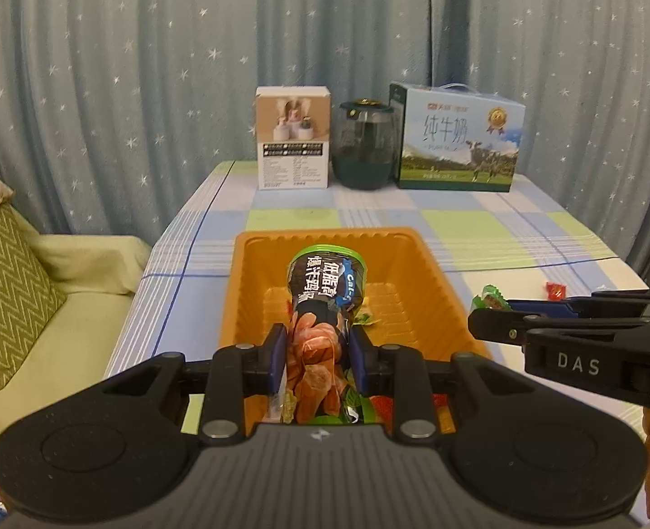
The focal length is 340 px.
Could you check if the white box near (293, 138) is closer to the camera than 50 inches? Reply YES or NO. Answer: YES
Could you check if the milk carton near (460, 138) is closer to the camera than 10 inches? Reply YES or NO. Answer: NO
Could you check if the dark jar near (365, 149) is closer to the camera than 14 inches? Reply YES or NO. Answer: NO
Could you check if the long dark snack pack near (324, 308) is closer to the camera than 2.7 inches? Reply YES or NO. Answer: NO
Could you check if pixel (75, 463) is closer to the camera than 1.1 inches? Reply YES or NO. Answer: NO
Could you check if pixel (88, 305) is closer to the camera than 20 inches? Reply YES or NO. Answer: NO
distance from camera to pixel (501, 398), in inches? Answer: Close to 2.6 inches.
